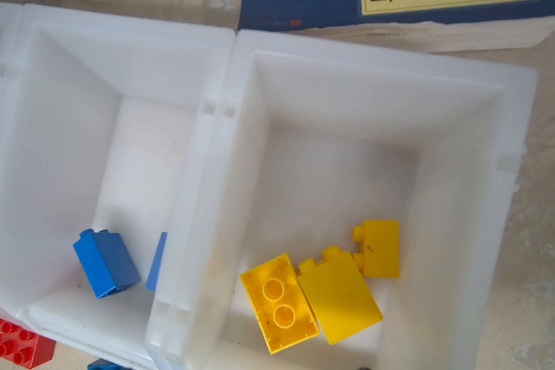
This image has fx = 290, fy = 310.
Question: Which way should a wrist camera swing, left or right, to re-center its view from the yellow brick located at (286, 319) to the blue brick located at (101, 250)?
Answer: Left.

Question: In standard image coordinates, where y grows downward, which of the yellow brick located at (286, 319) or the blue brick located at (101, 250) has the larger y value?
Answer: The yellow brick.

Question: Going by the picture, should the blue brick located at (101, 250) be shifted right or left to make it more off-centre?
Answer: Left.

